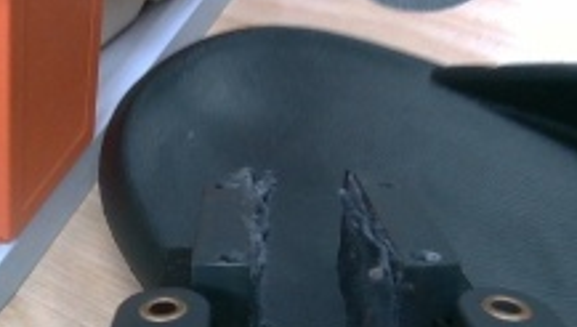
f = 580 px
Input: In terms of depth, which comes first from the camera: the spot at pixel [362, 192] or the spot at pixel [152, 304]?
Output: The spot at pixel [152, 304] is the nearer one.
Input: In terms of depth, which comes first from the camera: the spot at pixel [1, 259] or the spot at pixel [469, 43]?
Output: The spot at pixel [1, 259] is the nearer one.
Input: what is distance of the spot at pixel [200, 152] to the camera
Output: I'd estimate 0.126 m.
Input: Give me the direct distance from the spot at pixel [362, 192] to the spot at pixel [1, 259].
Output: About 0.098 m.
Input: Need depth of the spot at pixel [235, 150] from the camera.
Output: That's 0.125 m.
